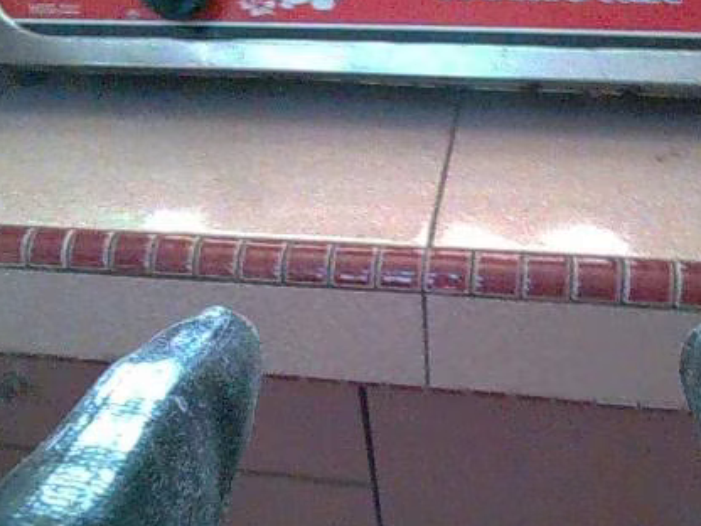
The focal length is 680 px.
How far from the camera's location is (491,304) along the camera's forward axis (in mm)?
278

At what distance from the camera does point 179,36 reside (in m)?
0.372

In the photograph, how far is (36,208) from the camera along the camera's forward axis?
338 millimetres

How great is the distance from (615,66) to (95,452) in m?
0.317

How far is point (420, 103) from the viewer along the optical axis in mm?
385

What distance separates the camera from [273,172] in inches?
13.54

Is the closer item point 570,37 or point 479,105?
point 570,37

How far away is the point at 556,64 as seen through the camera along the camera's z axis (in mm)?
327

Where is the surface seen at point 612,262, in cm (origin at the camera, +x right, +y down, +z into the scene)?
(10.6, 0.0, 26.7)

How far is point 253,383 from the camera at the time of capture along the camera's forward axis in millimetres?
102

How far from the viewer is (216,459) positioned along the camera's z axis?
8.3 centimetres

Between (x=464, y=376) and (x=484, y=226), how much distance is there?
7.2cm

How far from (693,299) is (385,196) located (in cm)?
14.2

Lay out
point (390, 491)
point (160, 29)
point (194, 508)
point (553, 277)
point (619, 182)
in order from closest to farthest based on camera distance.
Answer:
point (194, 508), point (553, 277), point (619, 182), point (160, 29), point (390, 491)

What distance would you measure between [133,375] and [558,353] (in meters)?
0.241

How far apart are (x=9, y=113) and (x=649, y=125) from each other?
359mm

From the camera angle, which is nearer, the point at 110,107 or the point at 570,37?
the point at 570,37

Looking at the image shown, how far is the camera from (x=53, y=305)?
33.6 centimetres

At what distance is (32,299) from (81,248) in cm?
4.3

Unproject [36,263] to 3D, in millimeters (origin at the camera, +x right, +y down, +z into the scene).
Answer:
(-140, 1, 320)

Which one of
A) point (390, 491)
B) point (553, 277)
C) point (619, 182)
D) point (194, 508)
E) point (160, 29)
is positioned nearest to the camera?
point (194, 508)

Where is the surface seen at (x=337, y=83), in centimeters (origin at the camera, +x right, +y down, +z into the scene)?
(-0.7, -10.6, 41.3)

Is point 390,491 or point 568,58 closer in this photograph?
point 568,58
